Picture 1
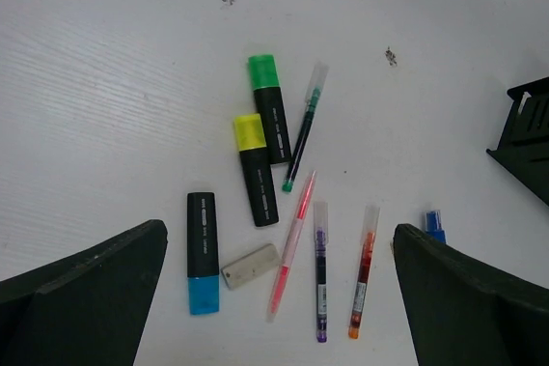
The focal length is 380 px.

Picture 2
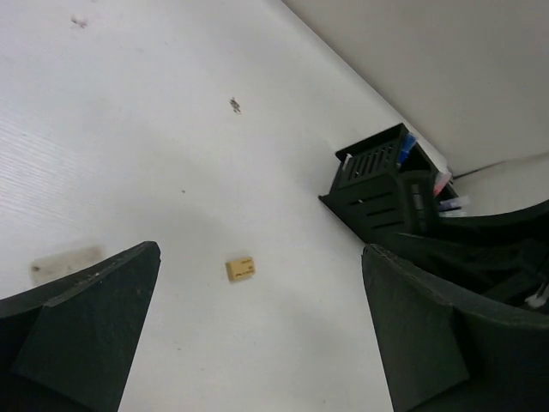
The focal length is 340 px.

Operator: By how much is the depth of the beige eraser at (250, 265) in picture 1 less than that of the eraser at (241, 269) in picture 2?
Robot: 5.2 cm
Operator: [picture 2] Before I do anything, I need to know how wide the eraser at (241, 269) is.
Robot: roughly 3.4 cm
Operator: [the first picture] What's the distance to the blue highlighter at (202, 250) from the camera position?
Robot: roughly 32.4 cm
